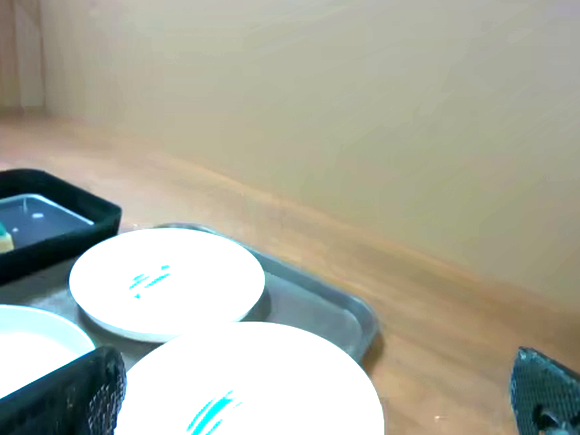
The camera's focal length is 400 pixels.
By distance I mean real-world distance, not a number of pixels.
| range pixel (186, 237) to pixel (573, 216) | 50 cm |
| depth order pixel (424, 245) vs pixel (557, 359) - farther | pixel (424, 245) |
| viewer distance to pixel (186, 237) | 49 cm |
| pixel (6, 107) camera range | 92 cm |
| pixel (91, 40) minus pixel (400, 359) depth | 46 cm |
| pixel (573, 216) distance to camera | 50 cm |
